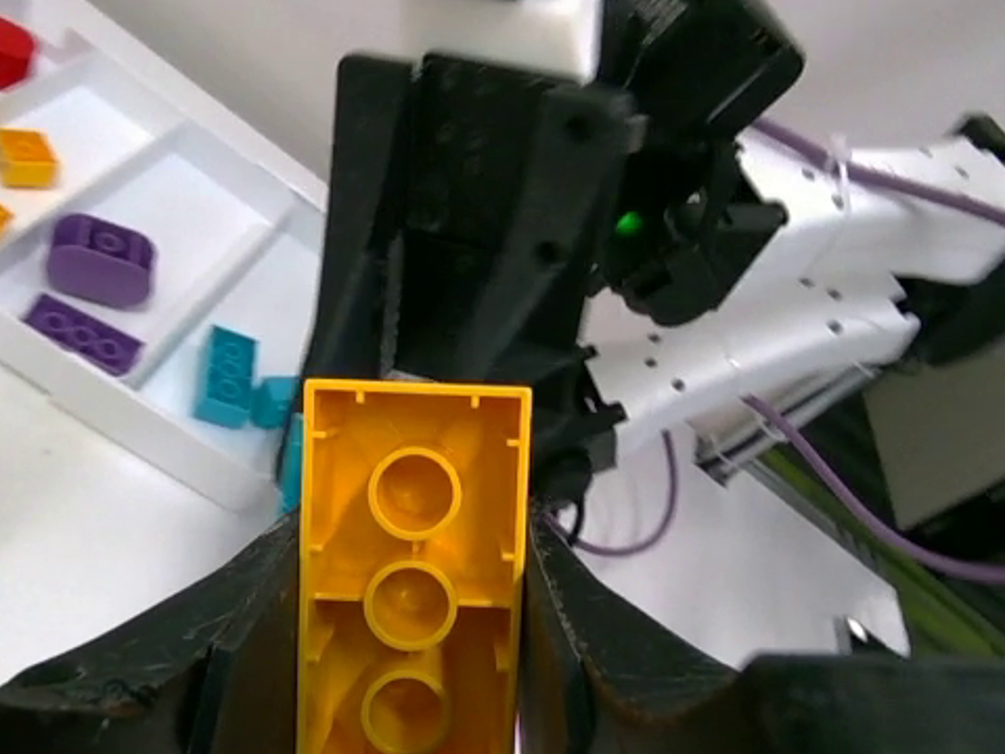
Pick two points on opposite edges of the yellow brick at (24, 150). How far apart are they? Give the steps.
Real size ≈ 3.8 cm
Opposite edges: (24, 130), (24, 187)
Size in the image = 187 − 130 = 57 px
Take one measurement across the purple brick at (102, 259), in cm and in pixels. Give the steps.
Real size ≈ 4.9 cm
Opposite edges: (90, 301), (113, 224)
Size in the image = √((113 − 90)² + (301 − 224)²) = 80 px
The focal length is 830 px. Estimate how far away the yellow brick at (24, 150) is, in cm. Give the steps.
Depth = focal length × real size / size in the image = 830 × 3.8 / 57 = 55.3 cm
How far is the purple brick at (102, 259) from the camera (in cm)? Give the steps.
Depth = focal length × real size / size in the image = 830 × 4.9 / 80 = 50.8 cm
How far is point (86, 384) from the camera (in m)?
0.449
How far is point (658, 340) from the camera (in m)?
0.509
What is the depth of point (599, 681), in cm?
7.2
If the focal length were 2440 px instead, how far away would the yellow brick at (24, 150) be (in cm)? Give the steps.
Depth = focal length × real size / size in the image = 2440 × 3.8 / 57 = 162.7 cm
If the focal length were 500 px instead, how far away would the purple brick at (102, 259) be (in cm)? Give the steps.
Depth = focal length × real size / size in the image = 500 × 4.9 / 80 = 30.6 cm
